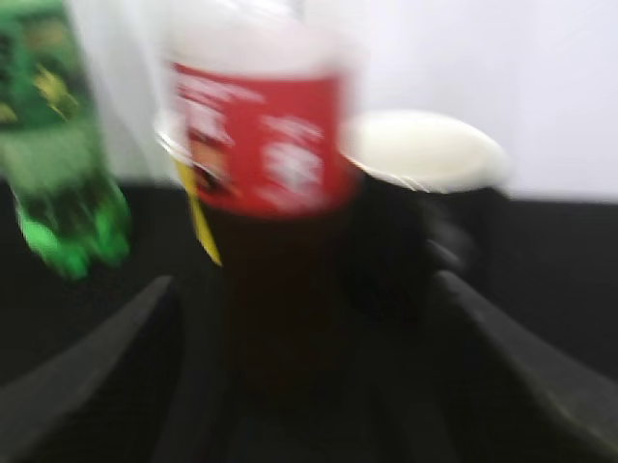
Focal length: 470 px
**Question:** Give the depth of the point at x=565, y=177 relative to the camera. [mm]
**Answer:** 418 mm

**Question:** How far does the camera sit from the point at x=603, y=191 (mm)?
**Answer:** 420 mm

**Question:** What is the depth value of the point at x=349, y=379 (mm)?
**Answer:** 260 mm

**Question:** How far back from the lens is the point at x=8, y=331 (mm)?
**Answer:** 292 mm

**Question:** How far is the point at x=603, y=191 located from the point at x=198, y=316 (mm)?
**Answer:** 359 mm

